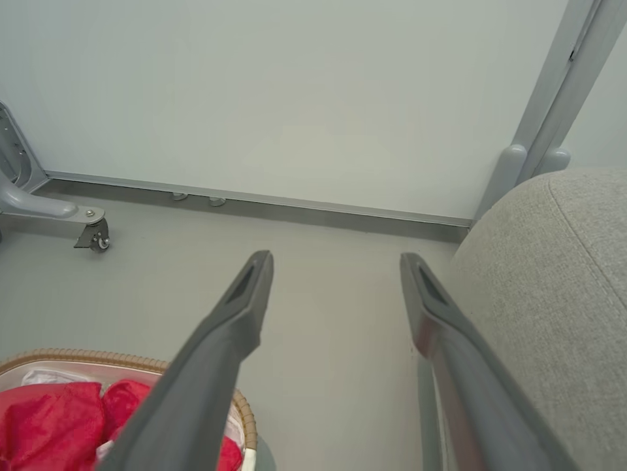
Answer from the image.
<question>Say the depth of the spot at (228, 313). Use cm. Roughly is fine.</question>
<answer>8 centimeters</answer>
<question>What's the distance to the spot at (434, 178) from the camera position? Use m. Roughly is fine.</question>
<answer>0.56 meters</answer>
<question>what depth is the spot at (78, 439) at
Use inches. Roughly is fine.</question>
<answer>11 inches</answer>
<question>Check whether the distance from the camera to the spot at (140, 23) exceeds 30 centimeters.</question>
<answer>Yes</answer>
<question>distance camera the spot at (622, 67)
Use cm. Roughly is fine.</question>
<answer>40 centimeters</answer>
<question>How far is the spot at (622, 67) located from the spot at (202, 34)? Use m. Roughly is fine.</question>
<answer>0.60 meters</answer>
